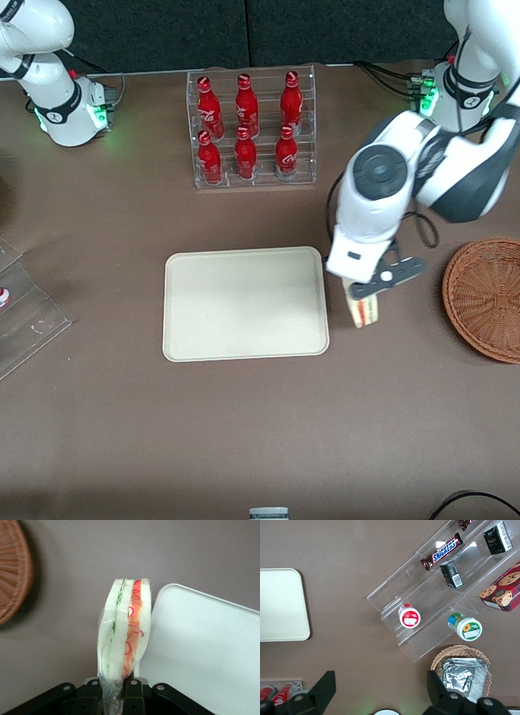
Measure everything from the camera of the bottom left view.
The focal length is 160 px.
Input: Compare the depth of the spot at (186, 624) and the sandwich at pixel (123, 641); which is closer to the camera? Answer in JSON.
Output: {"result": "sandwich at pixel (123, 641)"}
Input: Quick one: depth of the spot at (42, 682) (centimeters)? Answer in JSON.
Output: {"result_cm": 40.9}
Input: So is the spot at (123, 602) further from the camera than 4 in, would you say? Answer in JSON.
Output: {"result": true}
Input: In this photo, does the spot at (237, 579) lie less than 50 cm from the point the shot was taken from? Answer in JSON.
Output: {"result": true}
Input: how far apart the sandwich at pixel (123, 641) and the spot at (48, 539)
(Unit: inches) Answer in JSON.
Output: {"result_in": 13.3}
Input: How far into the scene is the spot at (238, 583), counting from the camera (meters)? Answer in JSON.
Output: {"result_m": 0.334}
